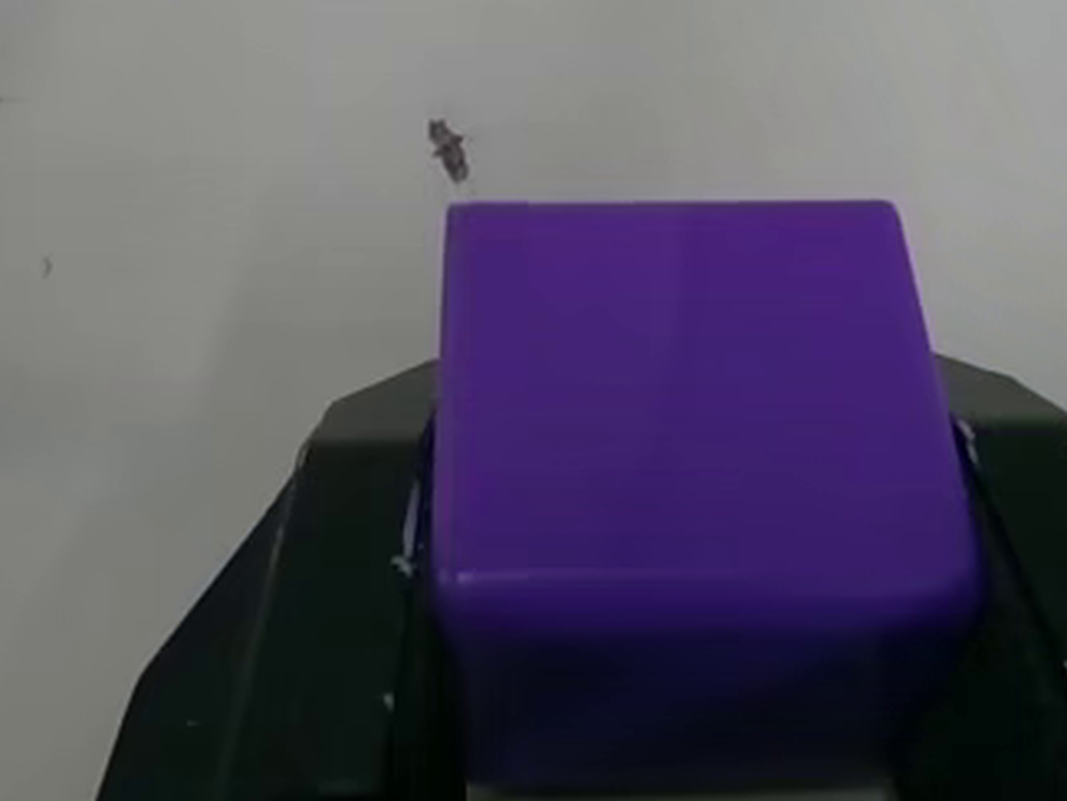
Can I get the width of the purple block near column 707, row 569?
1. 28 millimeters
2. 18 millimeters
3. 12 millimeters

1

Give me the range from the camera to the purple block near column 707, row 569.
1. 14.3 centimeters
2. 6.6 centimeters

2

